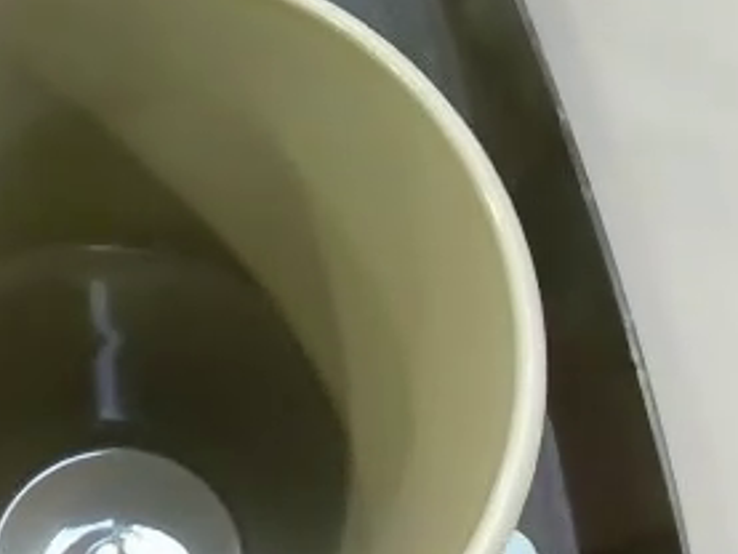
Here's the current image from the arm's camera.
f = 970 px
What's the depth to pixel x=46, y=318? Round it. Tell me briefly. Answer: The range from the camera to pixel x=46, y=318 is 6 inches.
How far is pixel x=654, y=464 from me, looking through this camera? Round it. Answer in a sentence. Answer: As far as I can tell, pixel x=654, y=464 is 10 inches from the camera.
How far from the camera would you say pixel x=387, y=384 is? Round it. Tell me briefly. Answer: Pixel x=387, y=384 has a depth from the camera of 5 inches.
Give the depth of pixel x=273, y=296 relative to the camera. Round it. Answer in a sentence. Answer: The estimated depth of pixel x=273, y=296 from the camera is 6 inches.
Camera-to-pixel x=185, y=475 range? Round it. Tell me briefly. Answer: The range from the camera to pixel x=185, y=475 is 6 inches.
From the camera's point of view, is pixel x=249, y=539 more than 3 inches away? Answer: yes
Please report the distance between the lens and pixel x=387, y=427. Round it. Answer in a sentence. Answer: The estimated depth of pixel x=387, y=427 from the camera is 5 inches.
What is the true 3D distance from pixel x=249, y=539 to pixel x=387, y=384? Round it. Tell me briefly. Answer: The Euclidean distance from pixel x=249, y=539 to pixel x=387, y=384 measures 2 inches.
